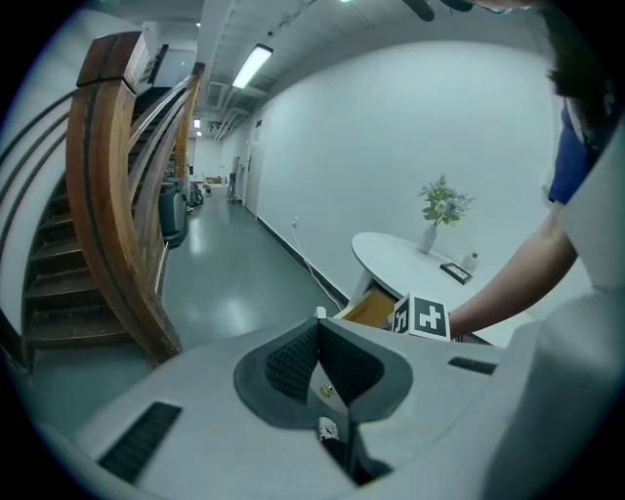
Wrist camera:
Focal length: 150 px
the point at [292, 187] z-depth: 158.0 centimeters
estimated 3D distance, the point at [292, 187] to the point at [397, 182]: 114.3 centimeters
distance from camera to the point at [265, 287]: 119.5 centimeters
